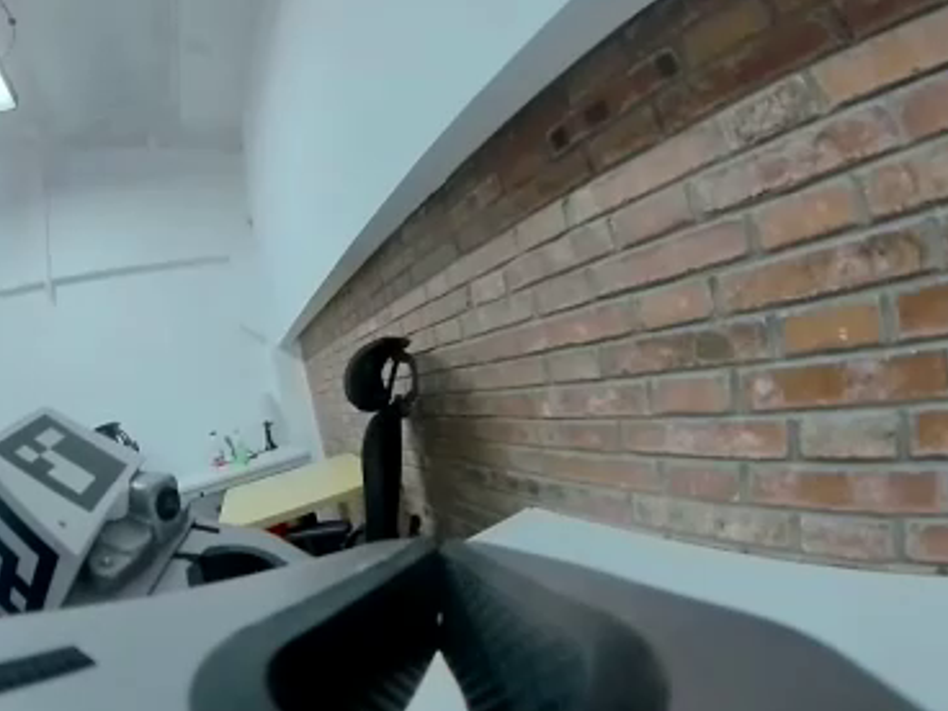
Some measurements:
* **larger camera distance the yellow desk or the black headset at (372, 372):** The yellow desk.
